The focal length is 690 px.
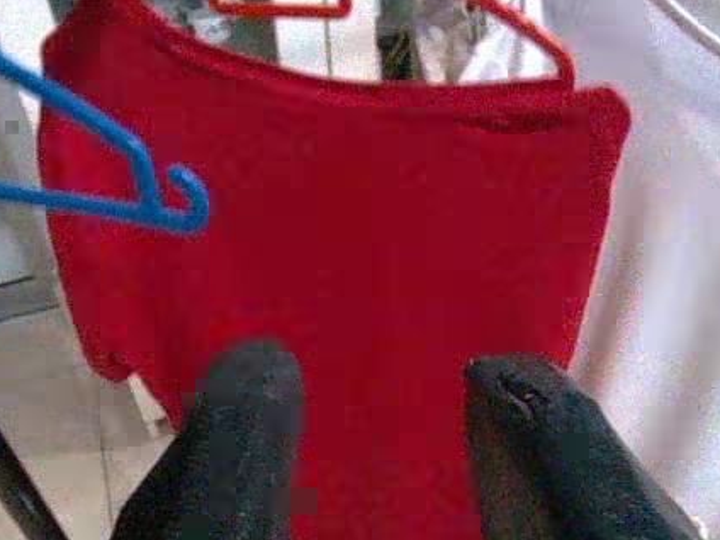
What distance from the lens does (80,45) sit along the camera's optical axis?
41.0 cm

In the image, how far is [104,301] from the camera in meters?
0.519

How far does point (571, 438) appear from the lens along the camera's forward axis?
7.2 centimetres

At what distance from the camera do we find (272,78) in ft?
1.209

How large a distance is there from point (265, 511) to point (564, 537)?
0.093 ft

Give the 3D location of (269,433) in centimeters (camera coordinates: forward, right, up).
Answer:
(6.7, -0.9, -1.6)

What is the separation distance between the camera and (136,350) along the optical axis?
0.536 meters

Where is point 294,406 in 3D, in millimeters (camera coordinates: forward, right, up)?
(76, -7, -15)

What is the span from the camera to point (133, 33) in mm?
390

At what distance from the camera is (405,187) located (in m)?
0.371

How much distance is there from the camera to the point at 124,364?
0.548 m

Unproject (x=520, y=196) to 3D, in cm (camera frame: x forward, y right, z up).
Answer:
(35.7, 8.1, 3.7)

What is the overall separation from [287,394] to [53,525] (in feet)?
1.517

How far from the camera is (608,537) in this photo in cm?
6.1
